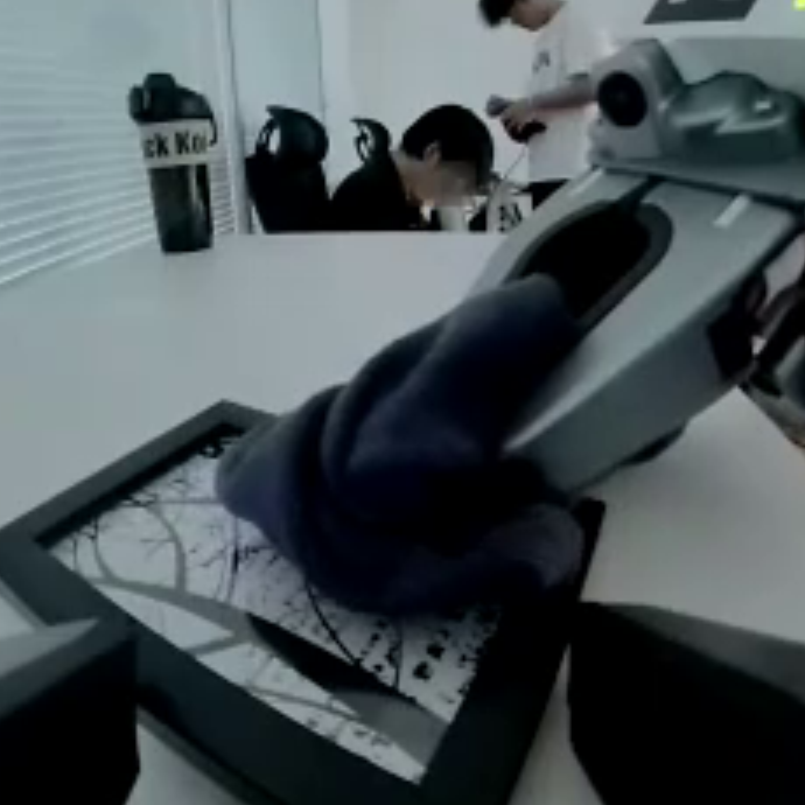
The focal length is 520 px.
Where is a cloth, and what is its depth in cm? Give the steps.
Pixel: (386, 488)
Edge pixels: (370, 360), (507, 596)
Size in pixels = √((507 - 370)² + (596 - 360)²) = 273 px
True size ≈ 6.5 cm
Depth = focal length · true size / size in pixels = 520 · 6.5 / 273 = 12.4 cm
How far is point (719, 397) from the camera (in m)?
0.116
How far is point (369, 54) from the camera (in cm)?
293.5
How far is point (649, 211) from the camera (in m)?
0.137
